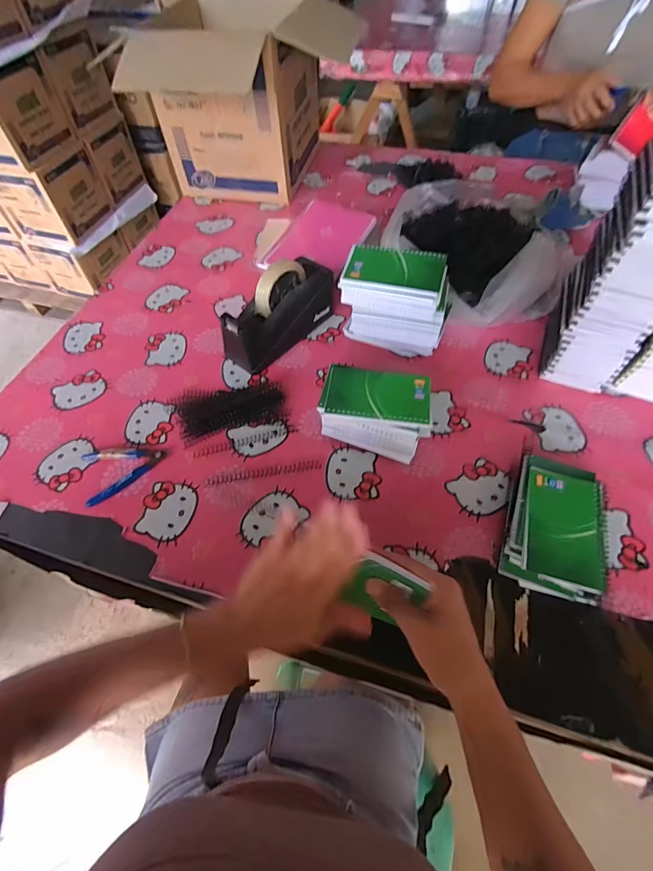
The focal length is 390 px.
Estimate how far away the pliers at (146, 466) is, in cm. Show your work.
Edge pixels: (86, 502), (168, 454)
Actual span across the view ≈ 13.3 cm
Span in the image = √((168 − 86)² + (502 − 454)²) = 95 px
Depth = focal length × actual span / span in the image = 390 × 13.3 / 95 = 54.6 cm
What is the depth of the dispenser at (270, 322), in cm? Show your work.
Edge pixels: (226, 358), (324, 267)
Actual span across the view ≈ 21.7 cm
Span in the image = √((324 − 226)² + (358 − 267)²) = 134 px
Depth = focal length × actual span / span in the image = 390 × 21.7 / 134 = 63.2 cm
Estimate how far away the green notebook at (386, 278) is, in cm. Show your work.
Edge pixels: (344, 266), (445, 282)
Actual span across the view ≈ 14.2 cm
Span in the image = √((445 − 344)² + (282 − 266)²) = 102 px
Depth = focal length × actual span / span in the image = 390 × 14.2 / 102 = 54.3 cm
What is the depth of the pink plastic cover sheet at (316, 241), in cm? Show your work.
Edge pixels: (261, 232), (366, 239)
Actual span across the view ≈ 21.7 cm
Span in the image = √((366 − 261)² + (239 − 232)²) = 105 px
Depth = focal length × actual span / span in the image = 390 × 21.7 / 105 = 80.6 cm
